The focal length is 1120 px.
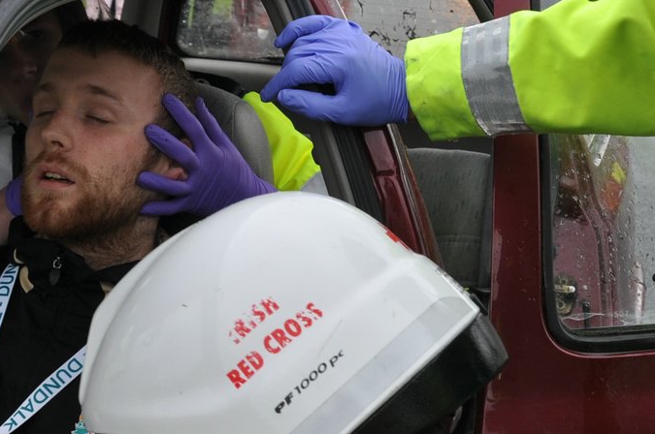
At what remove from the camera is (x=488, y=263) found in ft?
8.03

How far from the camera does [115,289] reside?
1.70m

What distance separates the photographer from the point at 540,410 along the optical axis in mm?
2149

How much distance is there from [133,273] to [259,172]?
34.1 inches

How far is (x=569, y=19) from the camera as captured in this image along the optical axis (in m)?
2.26

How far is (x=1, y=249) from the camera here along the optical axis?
2417mm

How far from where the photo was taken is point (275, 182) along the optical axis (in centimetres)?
255

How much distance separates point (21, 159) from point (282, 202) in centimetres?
126

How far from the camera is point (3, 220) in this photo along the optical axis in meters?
2.47

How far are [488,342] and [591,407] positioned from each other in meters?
0.79

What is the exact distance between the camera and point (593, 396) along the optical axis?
2.20m

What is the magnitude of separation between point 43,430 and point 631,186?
1.36 metres

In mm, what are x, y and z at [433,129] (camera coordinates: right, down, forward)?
(229, -190, 2400)

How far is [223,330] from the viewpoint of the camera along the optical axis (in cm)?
146

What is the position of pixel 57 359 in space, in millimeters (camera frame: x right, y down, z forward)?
(-496, 263, 2107)

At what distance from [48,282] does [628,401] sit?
3.84 feet

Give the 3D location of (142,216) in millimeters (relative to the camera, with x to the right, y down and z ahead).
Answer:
(-382, -2, 2346)

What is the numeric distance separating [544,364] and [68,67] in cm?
116
